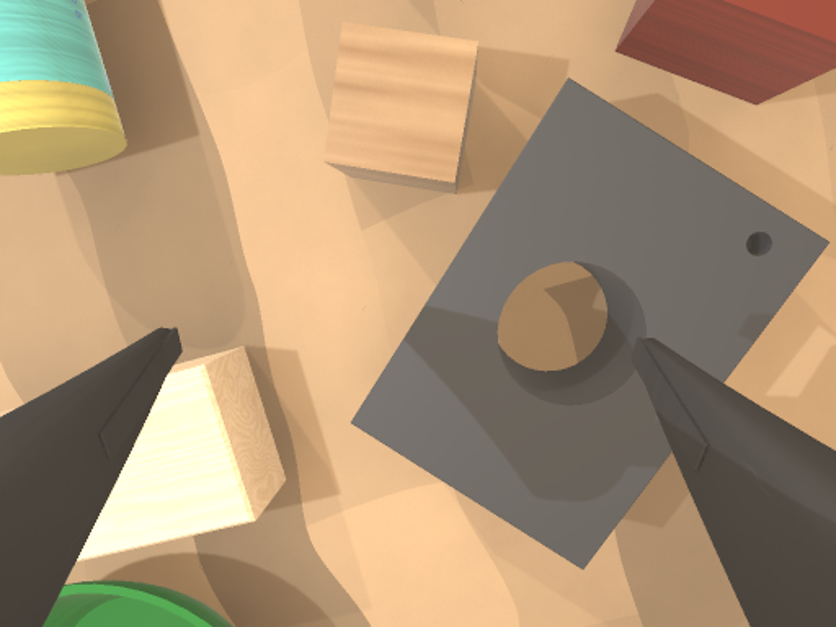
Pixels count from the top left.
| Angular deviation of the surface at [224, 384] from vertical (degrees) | 0° |
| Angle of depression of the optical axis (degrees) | 81° |
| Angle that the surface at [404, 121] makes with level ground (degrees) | 0° |
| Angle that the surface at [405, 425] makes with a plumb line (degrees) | 90° |
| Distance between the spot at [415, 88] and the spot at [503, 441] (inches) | 5 inches |
